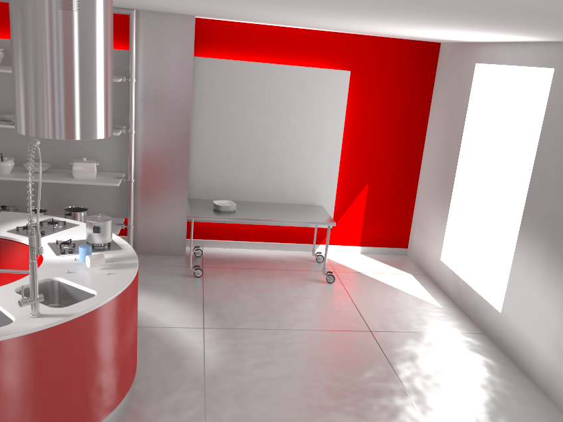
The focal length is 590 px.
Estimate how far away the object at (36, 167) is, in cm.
613.0
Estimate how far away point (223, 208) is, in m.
6.305
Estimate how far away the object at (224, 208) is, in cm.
631.2
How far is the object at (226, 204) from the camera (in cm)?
630.0
